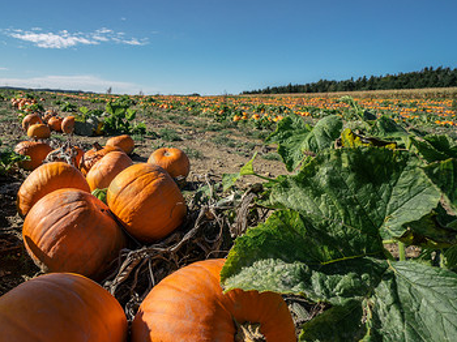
Query: Give me the longest visible dimension of the pumpkin leaf at (x=361, y=191). Report lengths in cm. Reply in plain English.
Result: The span of the pumpkin leaf at (x=361, y=191) along its longest direction is 25.4 centimetres.
Query: Not the pixel distance, the real one: how far is the pumpkin leaf at (x=361, y=191) from the pumpkin at (x=72, y=234)? Report lengths in cm. Reply in plain English.
Result: Taking depth into account, the pumpkin leaf at (x=361, y=191) and the pumpkin at (x=72, y=234) are 72.9 centimetres apart.
Query: The pumpkin at (x=72, y=234) less wide than 59 centimetres?
Result: Yep.
Query: Where along the depth axis is the pumpkin leaf at (x=361, y=191), counting from the camera? Report lengths in cm. Reply in plain English.
Result: The estimated depth of the pumpkin leaf at (x=361, y=191) from the camera is 55.3 centimetres.
